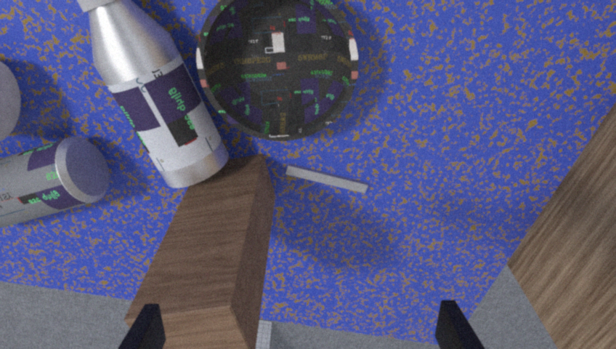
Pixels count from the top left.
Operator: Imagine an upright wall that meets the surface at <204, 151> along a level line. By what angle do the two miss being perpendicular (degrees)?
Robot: ~48°
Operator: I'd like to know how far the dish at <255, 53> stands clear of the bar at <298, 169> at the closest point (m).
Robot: ~0.045m
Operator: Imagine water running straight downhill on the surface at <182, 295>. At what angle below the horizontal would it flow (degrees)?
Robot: ~90°
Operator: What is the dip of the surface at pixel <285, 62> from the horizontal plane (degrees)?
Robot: ~0°
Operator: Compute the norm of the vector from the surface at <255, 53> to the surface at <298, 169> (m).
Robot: ~0.102m
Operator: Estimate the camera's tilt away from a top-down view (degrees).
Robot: ~32°
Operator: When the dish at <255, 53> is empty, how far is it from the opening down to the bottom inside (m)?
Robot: ~0.031m
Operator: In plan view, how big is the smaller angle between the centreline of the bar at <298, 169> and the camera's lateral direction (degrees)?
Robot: ~16°
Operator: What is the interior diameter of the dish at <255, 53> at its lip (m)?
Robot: ~0.095m
